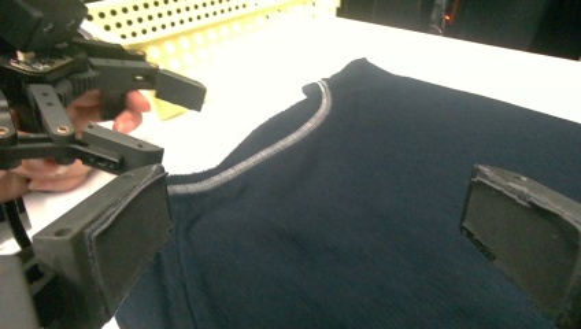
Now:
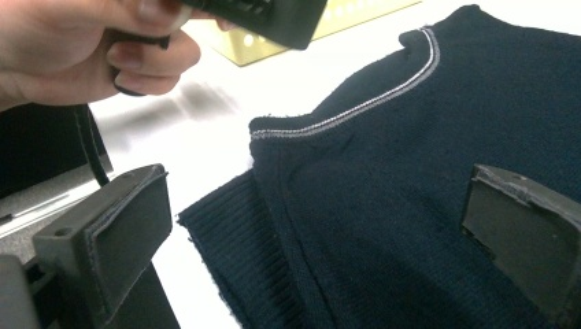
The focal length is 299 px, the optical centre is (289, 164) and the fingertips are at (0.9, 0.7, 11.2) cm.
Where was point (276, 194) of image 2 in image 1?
[172, 245]
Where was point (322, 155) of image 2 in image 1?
[217, 205]
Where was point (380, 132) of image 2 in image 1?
[268, 179]
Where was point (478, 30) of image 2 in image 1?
[364, 80]
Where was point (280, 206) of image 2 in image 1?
[174, 255]
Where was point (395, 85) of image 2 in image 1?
[287, 134]
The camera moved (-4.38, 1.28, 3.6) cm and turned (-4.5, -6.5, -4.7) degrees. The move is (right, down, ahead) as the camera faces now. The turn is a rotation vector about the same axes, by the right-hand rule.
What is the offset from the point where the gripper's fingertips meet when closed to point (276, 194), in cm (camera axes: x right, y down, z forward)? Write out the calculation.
Same point in image 1: (172, 245)
Lens distortion: small
Corrected for the turn = (172, 245) rotated by (4.5, 6.5, 4.7) degrees = (206, 210)
Parallax in x = 206 - 276 = -70 px
Pixels from centre = 206 - 289 = -83 px
Depth = (focal length × move right - pixels from centre × move ahead) / parallax = (299 × (-4.38) - (-83) × 3.6) / (-70) = (-1309.62 - (-298.8)) / (-70) = -1010.82 / (-70) = 14.4 cm
Right of the camera = (x - centre x) × depth / focal length = (276 - 289) × 14.4 / 299 = -0.6 cm
Down from the camera = (y - centre y) × depth / focal length = (194 - 164) × 14.4 / 299 = 1.4 cm
From the fingertips = (right, down, depth) - fingertips = (-0.6, 1.4, 14.4) - (0.9, 0.7, 11.2) = (-1.5, 0.7, 3.2) cm
Between the fingers? no
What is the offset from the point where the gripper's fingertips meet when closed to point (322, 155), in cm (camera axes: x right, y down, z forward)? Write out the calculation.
Same point in image 1: (217, 205)
Lens distortion: small
Corrected for the turn = (217, 205) rotated by (4.5, 6.5, 4.7) degrees = (250, 176)
Parallax in x = 250 - 322 = -72 px
Pixels from centre = 250 - 289 = -39 px
Depth = (focal length × move right - pixels from centre × move ahead) / parallax = (299 × (-4.38) - (-39) × 3.6) / (-72) = (-1309.62 - (-140.4)) / (-72) = -1169.22 / (-72) = 16.2 cm
Right of the camera = (x - centre x) × depth / focal length = (322 - 289) × 16.2 / 299 = 1.8 cm
Down from the camera = (y - centre y) × depth / focal length = (155 - 164) × 16.2 / 299 = -0.5 cm
From the fingertips = (right, down, depth) - fingertips = (1.8, -0.5, 16.2) - (0.9, 0.7, 11.2) = (0.9, -1.2, 5.0) cm
Between the fingers? no
